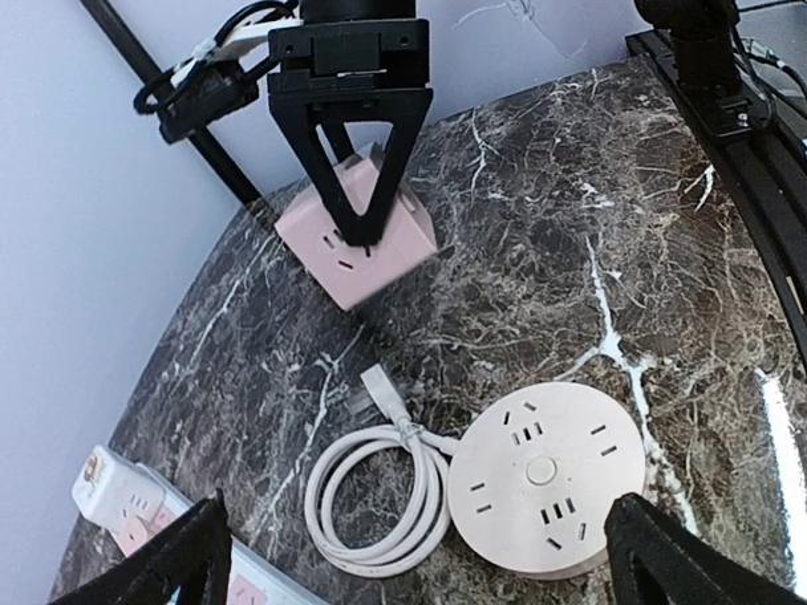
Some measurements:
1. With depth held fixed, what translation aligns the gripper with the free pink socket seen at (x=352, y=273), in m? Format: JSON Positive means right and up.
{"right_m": -0.034, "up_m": 0.002}
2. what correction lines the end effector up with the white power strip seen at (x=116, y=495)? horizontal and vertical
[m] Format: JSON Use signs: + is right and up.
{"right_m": -0.233, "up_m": -0.171}
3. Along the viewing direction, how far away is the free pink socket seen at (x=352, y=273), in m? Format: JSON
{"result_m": 0.224}
